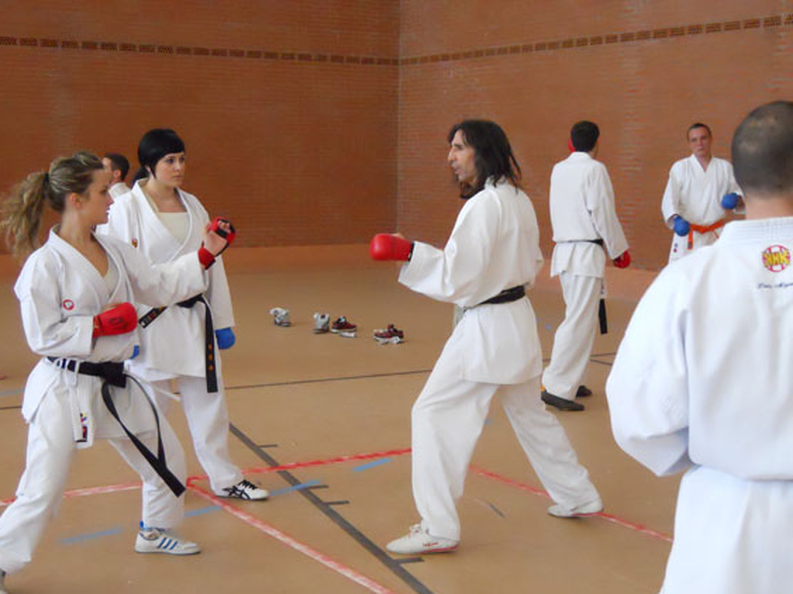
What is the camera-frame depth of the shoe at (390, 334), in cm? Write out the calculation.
Edges: (373, 334), (404, 334)
True size parallel to the image plane ≈ 27.5 cm
Size in pixels = 404 − 373 = 31 px
Focal length ≈ 1200 px
Depth = focal length × true size ÷ size in pixels = 1200 × 27.5 ÷ 31 = 1064.5 cm
